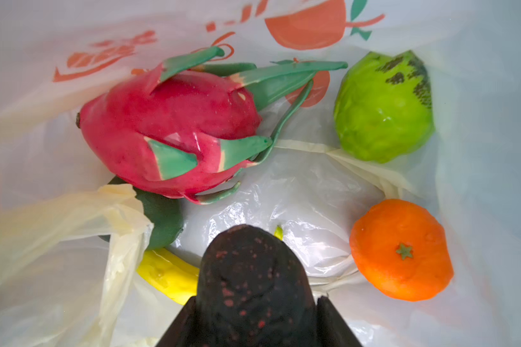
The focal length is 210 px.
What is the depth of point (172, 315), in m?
0.235
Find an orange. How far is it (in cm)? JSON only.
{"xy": [398, 238], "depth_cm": 15.8}
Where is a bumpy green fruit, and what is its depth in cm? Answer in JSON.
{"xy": [383, 116], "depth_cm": 15.2}
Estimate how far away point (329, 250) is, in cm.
21.5
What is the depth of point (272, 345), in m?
0.067
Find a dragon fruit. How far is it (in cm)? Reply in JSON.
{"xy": [170, 126], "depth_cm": 13.2}
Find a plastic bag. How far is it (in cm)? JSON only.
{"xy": [17, 146], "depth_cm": 25.4}
